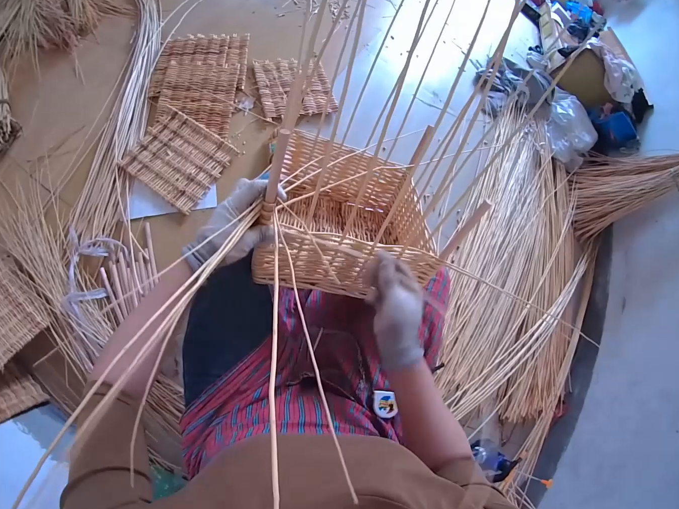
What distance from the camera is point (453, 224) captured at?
111.4cm

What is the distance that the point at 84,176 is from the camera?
2.290 feet

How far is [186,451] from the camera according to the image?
389 mm

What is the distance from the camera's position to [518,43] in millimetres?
1597

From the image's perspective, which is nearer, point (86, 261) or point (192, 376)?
point (192, 376)

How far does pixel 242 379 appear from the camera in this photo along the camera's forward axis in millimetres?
442

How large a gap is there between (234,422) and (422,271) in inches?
15.56

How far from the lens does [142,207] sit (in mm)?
766

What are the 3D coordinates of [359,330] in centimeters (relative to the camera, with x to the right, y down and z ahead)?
(3.9, 14.9, 59.6)

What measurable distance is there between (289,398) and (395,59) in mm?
1444

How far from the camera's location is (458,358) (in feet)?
3.282

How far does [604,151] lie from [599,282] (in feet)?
3.646

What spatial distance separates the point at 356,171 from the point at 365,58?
0.840 meters

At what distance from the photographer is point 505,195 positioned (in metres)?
1.207

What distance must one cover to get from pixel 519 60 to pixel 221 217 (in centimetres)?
221.3

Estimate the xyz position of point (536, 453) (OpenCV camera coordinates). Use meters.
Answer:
(0.927, 0.890, 0.984)

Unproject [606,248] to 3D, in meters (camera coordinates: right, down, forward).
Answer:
(1.590, -0.065, 1.327)

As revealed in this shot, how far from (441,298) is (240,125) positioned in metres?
0.791

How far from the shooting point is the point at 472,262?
1062 mm
